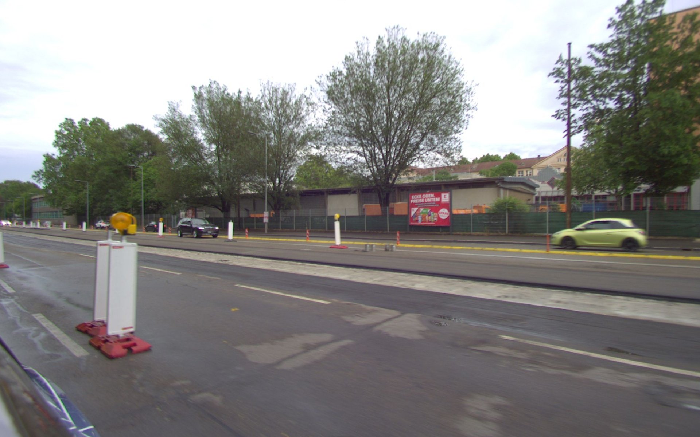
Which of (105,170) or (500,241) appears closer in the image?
(500,241)

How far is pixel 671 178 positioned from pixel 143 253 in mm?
28884

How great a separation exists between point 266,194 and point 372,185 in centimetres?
1435

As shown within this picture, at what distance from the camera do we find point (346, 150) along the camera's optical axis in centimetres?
3320

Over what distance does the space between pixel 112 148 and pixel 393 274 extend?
8251cm

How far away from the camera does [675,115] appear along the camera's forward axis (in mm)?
19822

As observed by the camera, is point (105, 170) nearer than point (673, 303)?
No

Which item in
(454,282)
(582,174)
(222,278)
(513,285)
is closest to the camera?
(513,285)

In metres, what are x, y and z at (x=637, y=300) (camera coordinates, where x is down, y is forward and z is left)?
(1.47, 6.62, -5.32)

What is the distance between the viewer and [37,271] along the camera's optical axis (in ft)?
43.6

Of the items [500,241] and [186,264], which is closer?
[186,264]

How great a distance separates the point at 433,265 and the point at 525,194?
3524 cm

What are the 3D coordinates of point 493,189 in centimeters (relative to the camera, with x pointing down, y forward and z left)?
(-273, 3647, -1487)

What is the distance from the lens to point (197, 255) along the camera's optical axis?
18.1m

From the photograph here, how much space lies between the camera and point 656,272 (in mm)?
9047

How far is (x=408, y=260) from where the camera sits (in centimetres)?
1283

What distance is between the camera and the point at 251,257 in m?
15.6

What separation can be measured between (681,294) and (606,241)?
35.6 ft

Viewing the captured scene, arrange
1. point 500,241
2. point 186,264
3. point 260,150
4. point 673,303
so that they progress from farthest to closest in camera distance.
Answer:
point 260,150, point 500,241, point 186,264, point 673,303

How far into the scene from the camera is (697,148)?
61.0 ft

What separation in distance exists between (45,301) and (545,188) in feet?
266

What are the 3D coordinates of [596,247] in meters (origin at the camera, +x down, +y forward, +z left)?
(1.31, 16.37, -11.32)

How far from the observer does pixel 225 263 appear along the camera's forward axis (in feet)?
48.1
